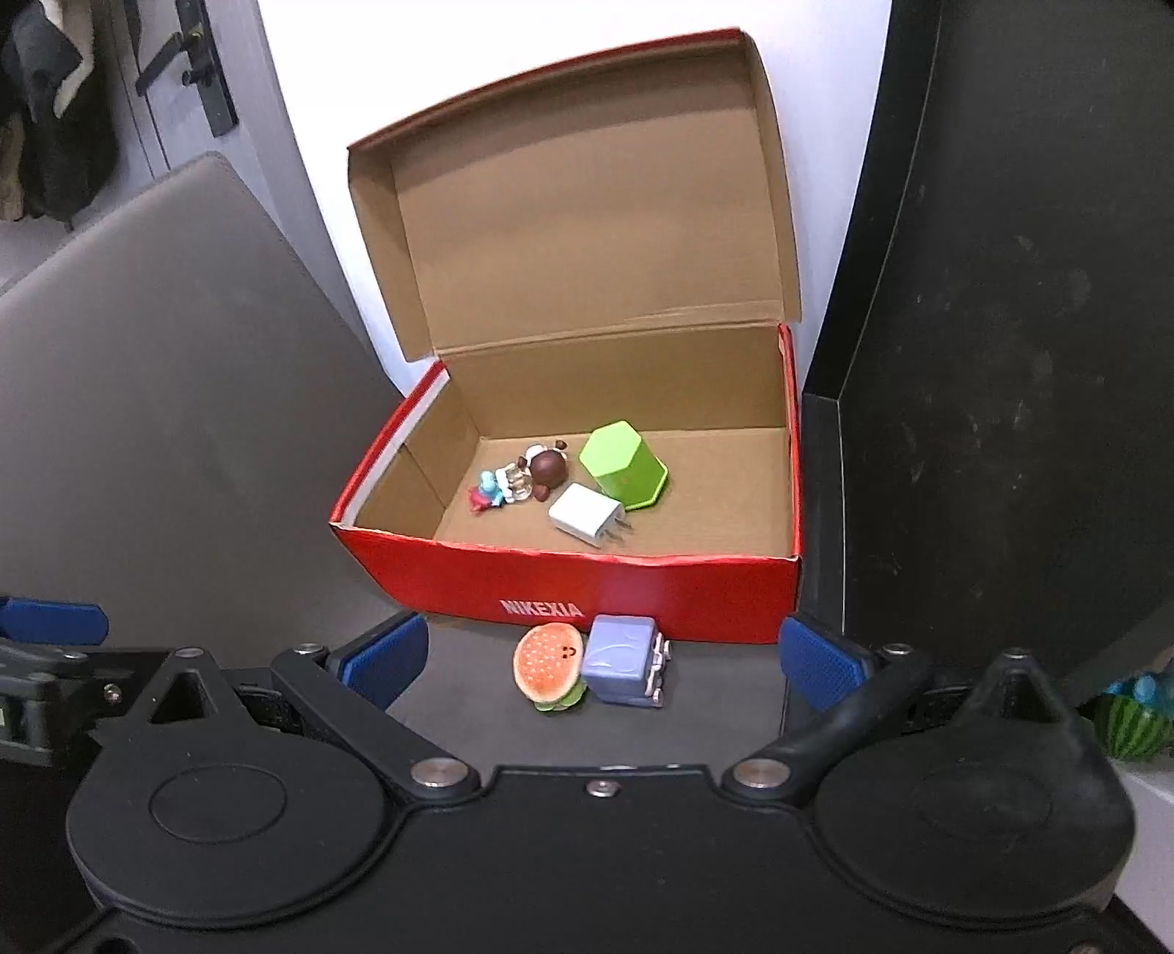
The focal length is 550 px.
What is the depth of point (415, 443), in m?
0.437
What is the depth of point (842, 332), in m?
0.398
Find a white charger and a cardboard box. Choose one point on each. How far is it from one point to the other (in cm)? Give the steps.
White charger: at (580, 511), depth ≈ 40.9 cm
Cardboard box: at (580, 233), depth ≈ 37.7 cm
Difference in the image plane ≈ 20.7 cm
Depth difference = 40.9 − 37.7 = 3.2 cm
Distance = √(difference in the image plane² + depth difference²) = √(20.7² + 3.2²) = 20.9 cm
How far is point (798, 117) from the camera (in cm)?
30.0
